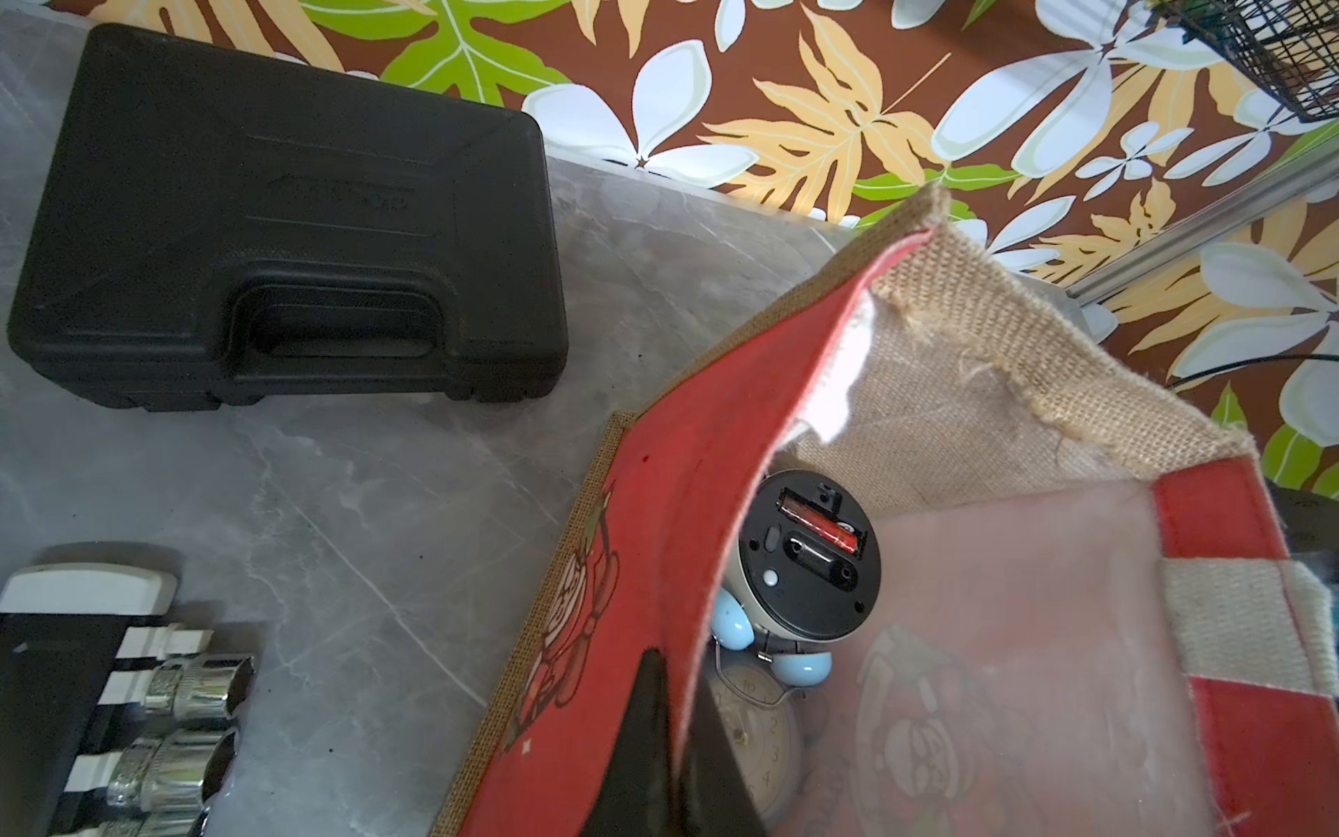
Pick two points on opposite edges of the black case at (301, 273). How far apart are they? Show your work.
Physical span ≈ 18.6 cm
Opposite edges: (275, 393), (345, 76)
Span in the image = √((345 − 275)² + (393 − 76)²) = 325 px
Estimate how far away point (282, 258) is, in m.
0.235
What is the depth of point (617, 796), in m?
0.062
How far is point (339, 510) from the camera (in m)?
0.263
